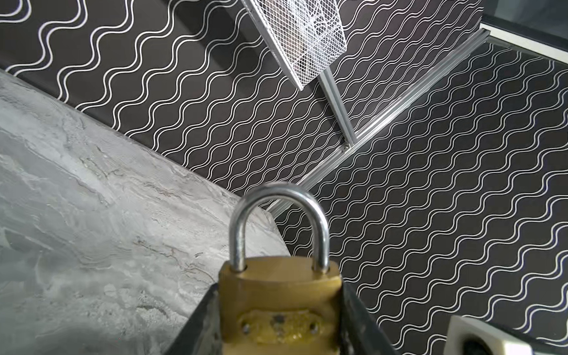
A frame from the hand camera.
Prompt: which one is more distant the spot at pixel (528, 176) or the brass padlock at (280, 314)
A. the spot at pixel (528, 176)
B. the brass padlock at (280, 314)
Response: A.

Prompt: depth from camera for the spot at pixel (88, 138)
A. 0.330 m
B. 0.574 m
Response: A.

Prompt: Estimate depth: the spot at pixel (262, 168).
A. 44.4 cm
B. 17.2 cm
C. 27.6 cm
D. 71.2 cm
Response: D.

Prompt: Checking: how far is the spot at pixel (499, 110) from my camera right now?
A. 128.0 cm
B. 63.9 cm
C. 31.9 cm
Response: B.

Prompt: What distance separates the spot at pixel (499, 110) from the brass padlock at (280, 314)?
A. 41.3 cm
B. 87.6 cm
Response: B.

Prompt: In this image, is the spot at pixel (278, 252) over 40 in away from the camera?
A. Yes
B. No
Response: B.

